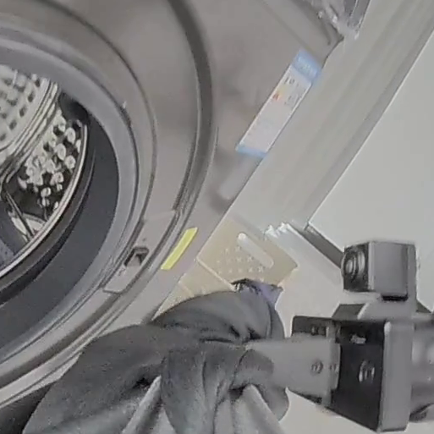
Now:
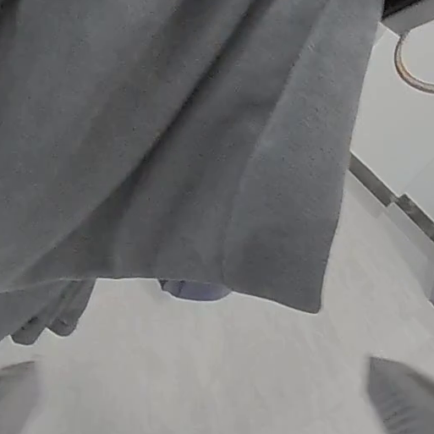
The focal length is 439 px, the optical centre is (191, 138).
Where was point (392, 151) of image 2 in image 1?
hidden
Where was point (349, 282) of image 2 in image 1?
hidden
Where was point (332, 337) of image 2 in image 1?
out of view
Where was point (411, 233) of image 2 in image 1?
hidden
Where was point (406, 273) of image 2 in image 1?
hidden
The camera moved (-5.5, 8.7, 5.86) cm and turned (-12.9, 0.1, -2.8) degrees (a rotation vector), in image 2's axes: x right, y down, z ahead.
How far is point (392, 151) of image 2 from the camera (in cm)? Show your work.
Match in image 1: hidden, so can't triangulate
Depth by eye ≈ 233.9 cm
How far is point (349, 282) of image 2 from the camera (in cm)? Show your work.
Match in image 1: hidden, so can't triangulate
Depth by eye ≈ 133.4 cm
